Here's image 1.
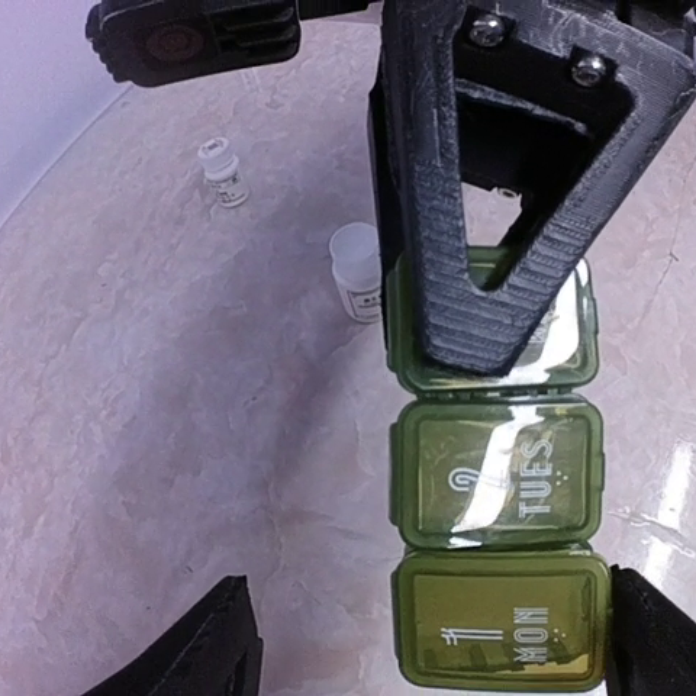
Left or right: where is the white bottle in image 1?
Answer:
left
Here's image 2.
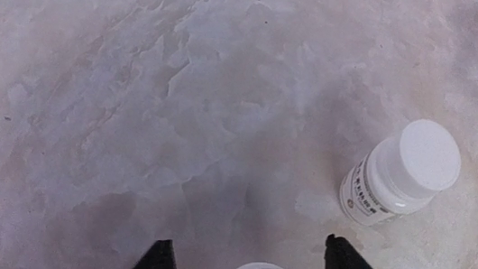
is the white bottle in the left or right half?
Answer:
right
